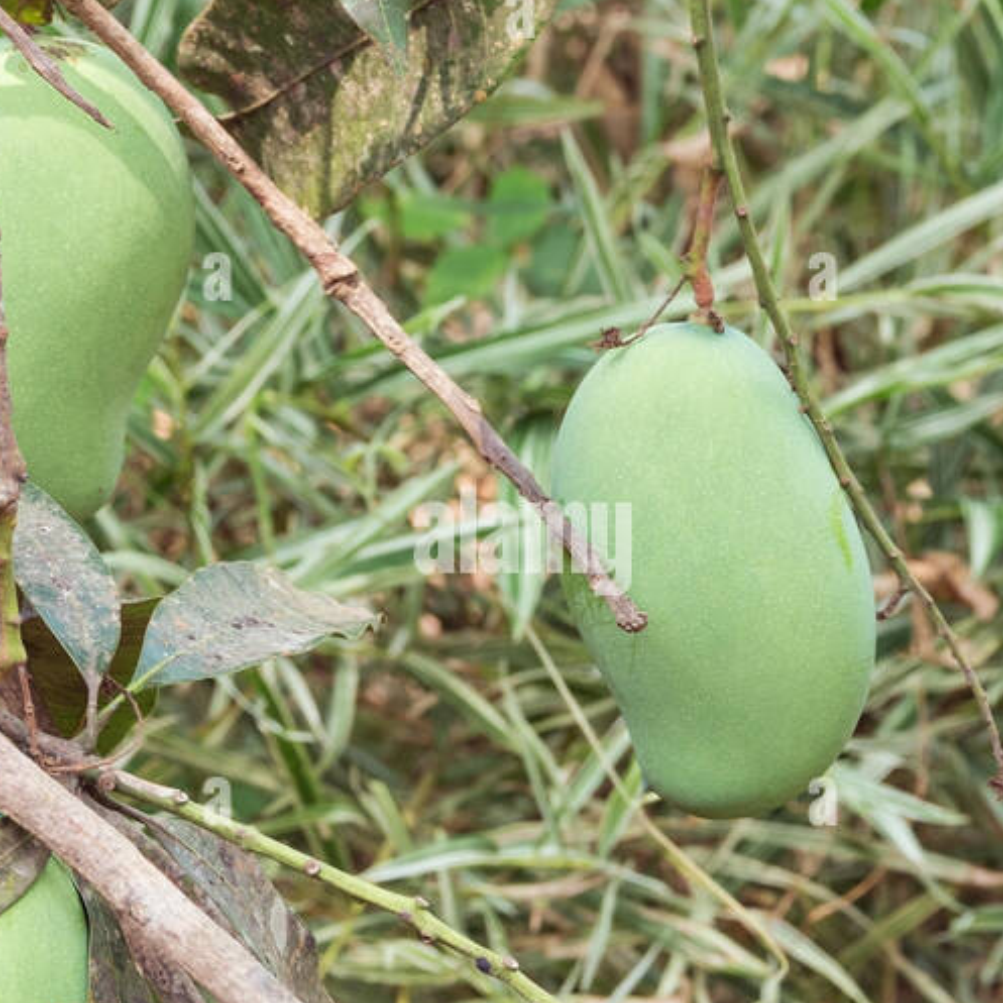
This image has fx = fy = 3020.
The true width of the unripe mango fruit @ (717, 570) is 7.6 cm.
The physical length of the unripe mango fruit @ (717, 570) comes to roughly 12.7 cm.
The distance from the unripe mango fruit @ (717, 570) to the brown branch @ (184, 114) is 17.7 cm.
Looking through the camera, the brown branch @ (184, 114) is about 73.7 cm away.
